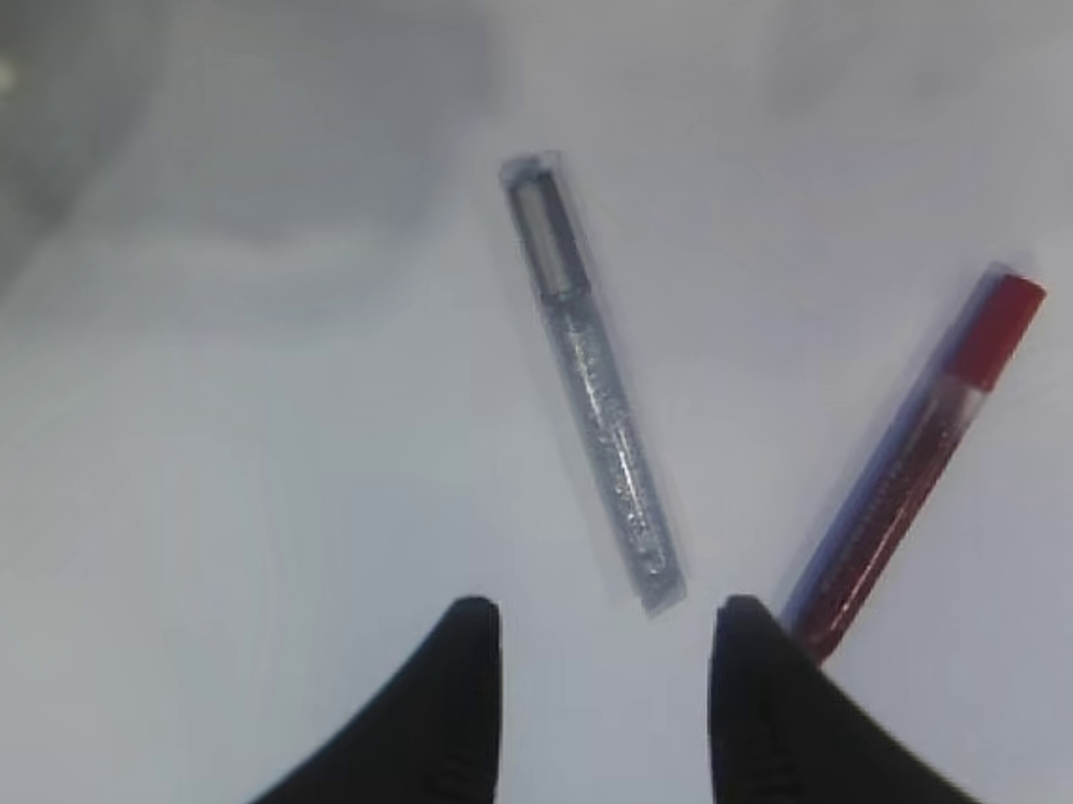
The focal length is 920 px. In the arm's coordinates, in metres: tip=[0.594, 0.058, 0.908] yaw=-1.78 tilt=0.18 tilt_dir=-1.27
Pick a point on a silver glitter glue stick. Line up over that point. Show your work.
Silver glitter glue stick: pixel (567, 304)
Going straight down, the gripper lands at: (524, 395)
Error right in the image ≈ 0.011 m
Error up in the image ≈ 0.026 m
Image right, in the arm's axes = (cos(yaw), sin(yaw)) = (cos(-1.78), sin(-1.78)) = (-0.208, -0.978)
Image up, in the arm's axes = (-sin(yaw), cos(yaw)) = (0.978, -0.208)
Move = error right * image right + error up * image up = 0.011 * (-0.208, -0.978) + 0.026 * (0.978, -0.208) = (0.023, -0.016) m
Goal = tip + move = (0.594, 0.058) + (0.023, -0.016) = (0.617, 0.042) m
Distance to move = sqrt(0.023^2 + (-0.016)^2) = 0.028 m
Lined up before moving (within 0.02 m)? 0.028 >= 0.02, so no
